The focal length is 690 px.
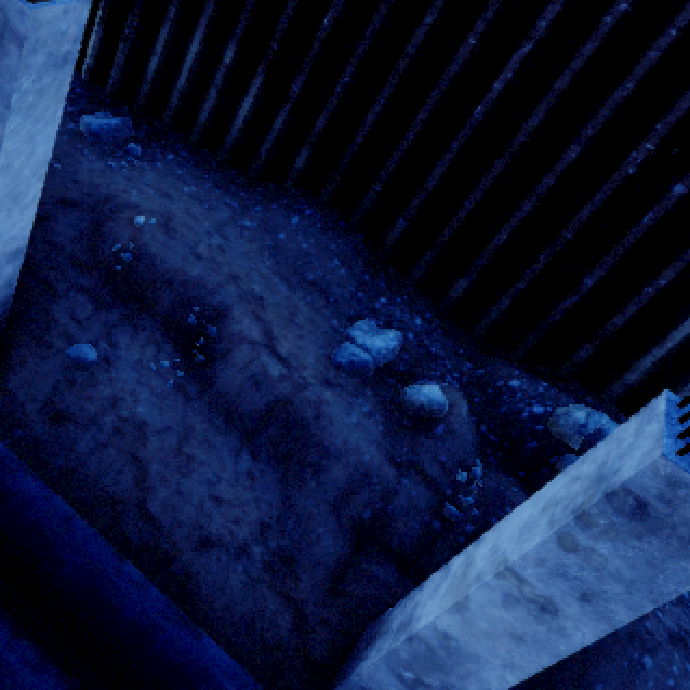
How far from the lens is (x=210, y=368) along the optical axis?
7172 millimetres

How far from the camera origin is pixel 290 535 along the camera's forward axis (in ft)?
22.3

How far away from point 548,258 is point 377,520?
3488 mm

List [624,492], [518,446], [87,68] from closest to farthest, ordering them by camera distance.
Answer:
[624,492]
[518,446]
[87,68]

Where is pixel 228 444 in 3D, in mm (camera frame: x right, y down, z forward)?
(-1178, 950, 6866)

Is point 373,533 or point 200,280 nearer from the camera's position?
point 373,533

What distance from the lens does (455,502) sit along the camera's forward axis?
7.30m

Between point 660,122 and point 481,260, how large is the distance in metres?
2.31

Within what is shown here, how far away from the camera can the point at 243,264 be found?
313 inches

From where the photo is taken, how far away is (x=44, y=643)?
5.73 metres

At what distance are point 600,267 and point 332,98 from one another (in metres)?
3.51

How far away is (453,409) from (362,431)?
1013 mm

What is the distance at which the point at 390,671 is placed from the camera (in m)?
5.62

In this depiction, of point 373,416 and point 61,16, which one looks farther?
point 373,416

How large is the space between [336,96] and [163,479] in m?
4.82

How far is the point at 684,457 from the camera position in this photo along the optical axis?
396 centimetres

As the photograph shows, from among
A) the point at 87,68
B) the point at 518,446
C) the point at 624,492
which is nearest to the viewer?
the point at 624,492

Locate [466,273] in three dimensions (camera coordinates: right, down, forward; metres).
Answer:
(1.38, -0.90, 8.71)

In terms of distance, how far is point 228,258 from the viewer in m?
7.92

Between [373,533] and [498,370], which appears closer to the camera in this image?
[373,533]

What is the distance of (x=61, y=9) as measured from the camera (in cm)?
420

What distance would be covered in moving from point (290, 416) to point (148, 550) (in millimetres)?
1851

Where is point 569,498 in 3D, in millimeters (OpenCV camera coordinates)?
(1244, 850, 4520)
